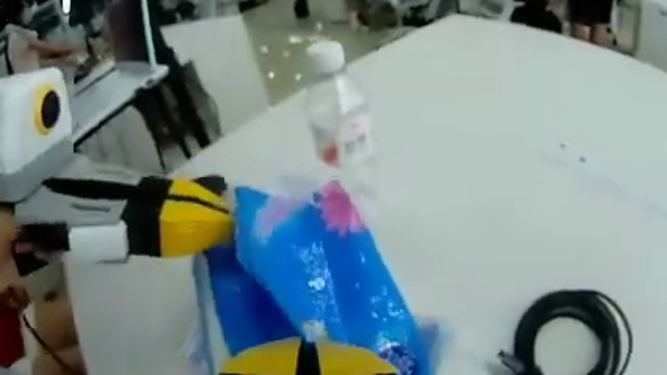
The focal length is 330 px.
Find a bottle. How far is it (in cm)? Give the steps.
Position in the image: (339, 120)
Edge pixels: (311, 133), (370, 118)
Span in the image = sqrt((370 - 311)^2 + (133 - 118)^2) = 61 px
Real span ≈ 5.7 cm
Depth = focal length * real span / span in the image = 330 * 5.7 / 61 = 30.8 cm
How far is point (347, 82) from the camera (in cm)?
28.3
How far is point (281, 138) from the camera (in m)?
0.511
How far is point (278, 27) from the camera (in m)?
4.324
